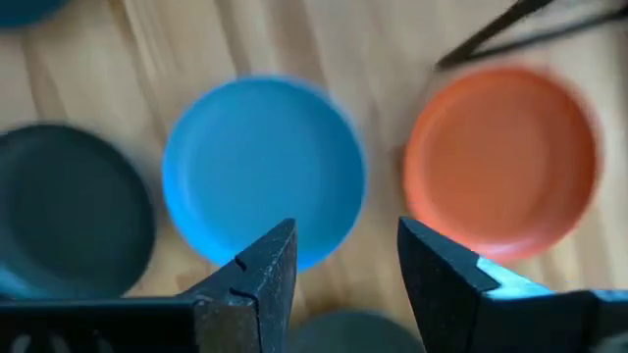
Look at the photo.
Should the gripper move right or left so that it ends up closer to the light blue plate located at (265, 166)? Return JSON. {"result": "left"}
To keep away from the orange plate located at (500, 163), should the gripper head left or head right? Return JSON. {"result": "left"}
